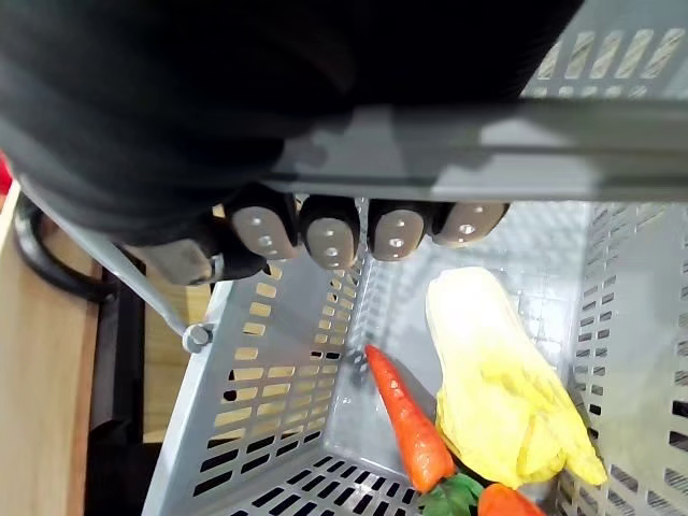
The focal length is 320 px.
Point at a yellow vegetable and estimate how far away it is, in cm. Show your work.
Location: (510, 421)
Endpoints: (437, 425), (547, 363)
Apparent size = sqrt((547 - 437)**2 + (425 - 363)**2) = 126 px
True size ~ 9.6 cm
Distance = focal length * true size / apparent size = 320 * 9.6 / 126 = 24.4 cm
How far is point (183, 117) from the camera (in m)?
0.051
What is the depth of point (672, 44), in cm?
17.4
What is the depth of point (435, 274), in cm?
31.4
